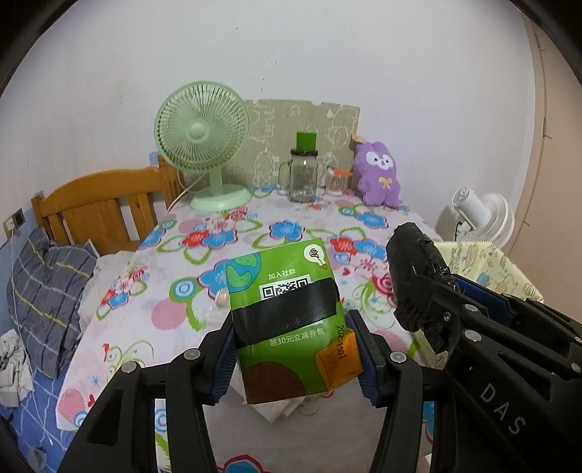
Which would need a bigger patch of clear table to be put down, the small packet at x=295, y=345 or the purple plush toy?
the purple plush toy
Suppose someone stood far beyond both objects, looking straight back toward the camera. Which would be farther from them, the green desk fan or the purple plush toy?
the green desk fan
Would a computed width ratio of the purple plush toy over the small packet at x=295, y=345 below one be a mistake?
yes
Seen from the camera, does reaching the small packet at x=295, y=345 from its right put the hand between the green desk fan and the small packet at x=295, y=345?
no
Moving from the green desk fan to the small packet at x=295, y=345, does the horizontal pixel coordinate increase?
yes
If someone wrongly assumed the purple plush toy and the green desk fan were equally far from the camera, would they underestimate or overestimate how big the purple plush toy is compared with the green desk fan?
underestimate
